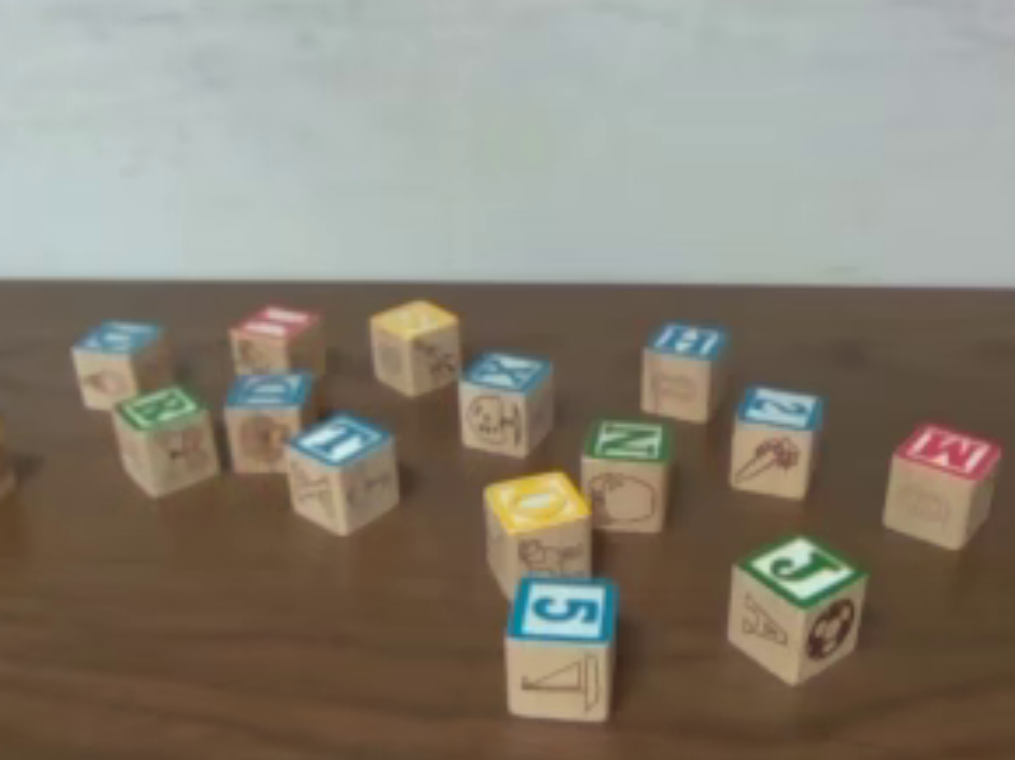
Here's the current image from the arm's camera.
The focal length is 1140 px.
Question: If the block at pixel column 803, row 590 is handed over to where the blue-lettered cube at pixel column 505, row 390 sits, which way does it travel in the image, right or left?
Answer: Left.

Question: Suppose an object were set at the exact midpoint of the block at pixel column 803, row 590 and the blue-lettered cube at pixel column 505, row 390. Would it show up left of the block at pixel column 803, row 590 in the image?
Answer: Yes.

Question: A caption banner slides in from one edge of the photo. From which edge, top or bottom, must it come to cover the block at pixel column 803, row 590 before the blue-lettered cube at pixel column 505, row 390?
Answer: Bottom.

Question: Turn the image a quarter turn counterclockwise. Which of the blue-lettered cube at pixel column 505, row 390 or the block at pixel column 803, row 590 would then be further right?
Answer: The block.

